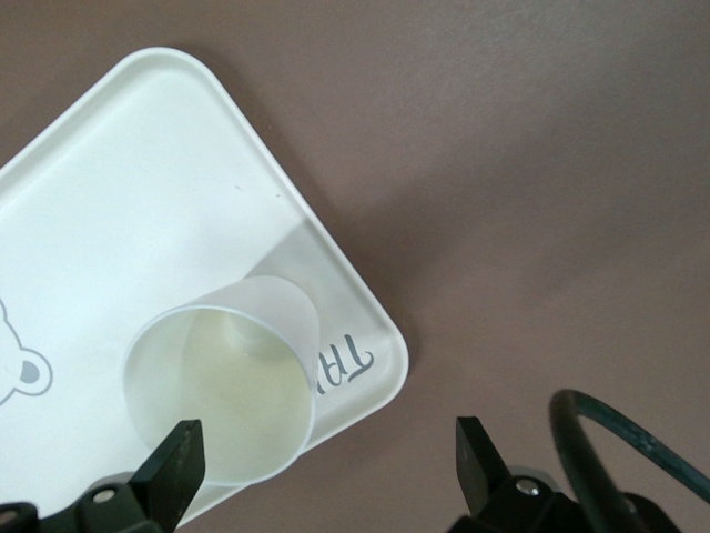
- Am I to the right of the tray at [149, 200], meaning I should slide left?
A. Yes
B. No
- A
- Please find the distance between the cup and the gripper's fingertips.
A. 8.5 cm
B. 2.4 cm
C. 3.7 cm
D. 5.6 cm
- A
- If we only count the gripper's forward direction, how far is the tray from the fingertips?
A. 7.7 cm
B. 16.1 cm
C. 33.9 cm
- A
